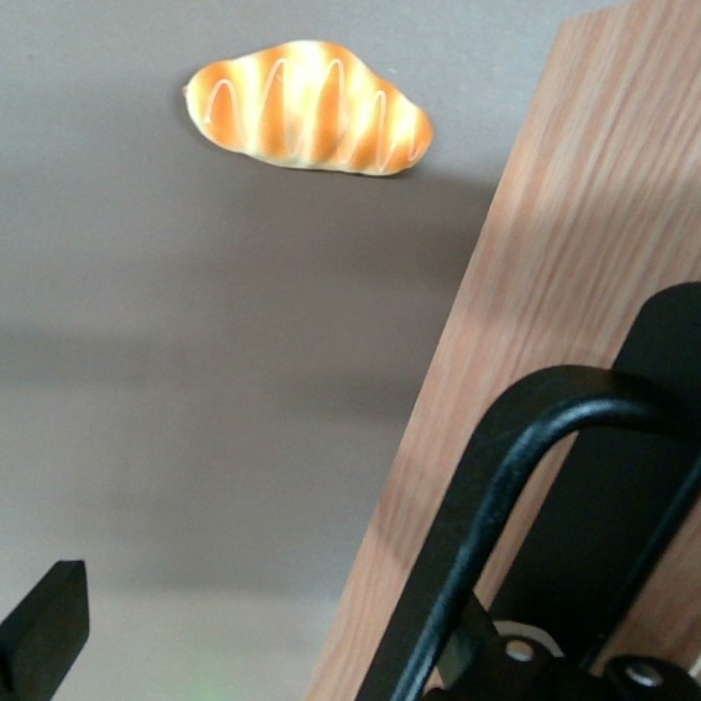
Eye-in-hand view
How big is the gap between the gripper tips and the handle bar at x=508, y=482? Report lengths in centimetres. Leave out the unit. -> 8.4
